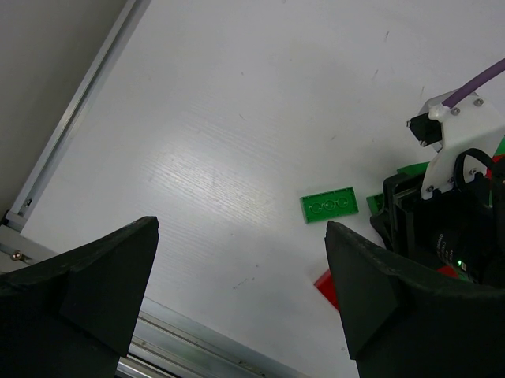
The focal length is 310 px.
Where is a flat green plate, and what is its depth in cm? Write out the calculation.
Position in the image: (330, 203)
Edges: (302, 211), (356, 199)
Span in the image = sqrt((356 - 302)^2 + (211 - 199)^2) = 55 px
Physical span: about 6.7 cm
Depth = focal length * physical span / span in the image = 310 * 6.7 / 55 = 37.8 cm
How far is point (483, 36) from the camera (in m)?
0.408
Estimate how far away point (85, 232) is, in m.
0.363
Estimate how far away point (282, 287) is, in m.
0.364
